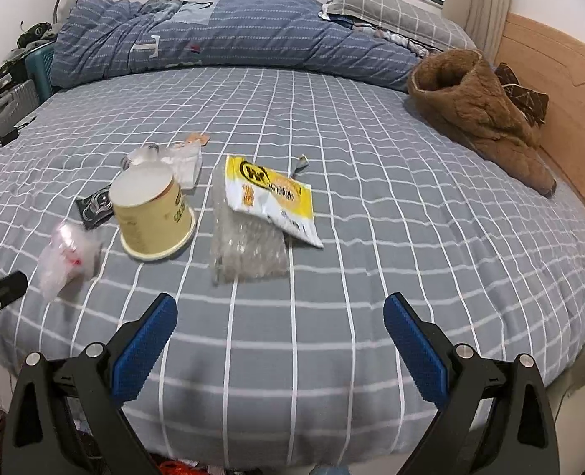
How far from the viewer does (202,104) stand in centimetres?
48.8

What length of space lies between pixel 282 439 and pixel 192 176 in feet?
0.93

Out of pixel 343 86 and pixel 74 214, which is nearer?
pixel 74 214

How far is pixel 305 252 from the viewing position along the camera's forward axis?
250mm

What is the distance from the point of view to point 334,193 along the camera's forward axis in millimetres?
314

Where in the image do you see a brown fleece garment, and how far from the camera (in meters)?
(477,109), 0.423 meters

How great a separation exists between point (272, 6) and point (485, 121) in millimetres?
733

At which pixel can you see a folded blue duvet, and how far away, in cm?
(210, 33), 60.0 cm

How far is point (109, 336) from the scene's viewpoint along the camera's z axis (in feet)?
0.54

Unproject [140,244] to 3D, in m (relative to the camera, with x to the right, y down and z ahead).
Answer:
(-0.140, 0.007, 0.210)

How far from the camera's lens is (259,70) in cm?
70.2

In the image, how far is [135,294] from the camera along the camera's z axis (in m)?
0.20

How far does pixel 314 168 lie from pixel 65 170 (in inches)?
16.32

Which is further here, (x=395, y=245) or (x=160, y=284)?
(x=395, y=245)

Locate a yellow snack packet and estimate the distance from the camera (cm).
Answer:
(272, 196), 24.0 cm

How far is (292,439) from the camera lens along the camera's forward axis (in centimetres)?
14.8

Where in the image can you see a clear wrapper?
[247,242]

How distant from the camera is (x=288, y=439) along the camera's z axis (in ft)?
0.48

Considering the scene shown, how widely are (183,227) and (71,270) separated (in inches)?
4.96

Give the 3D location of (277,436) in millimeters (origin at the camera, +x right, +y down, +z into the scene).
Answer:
(-9, 147, 147)

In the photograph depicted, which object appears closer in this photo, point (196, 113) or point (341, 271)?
point (341, 271)

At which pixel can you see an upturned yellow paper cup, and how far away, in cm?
[151, 215], 19.5 cm
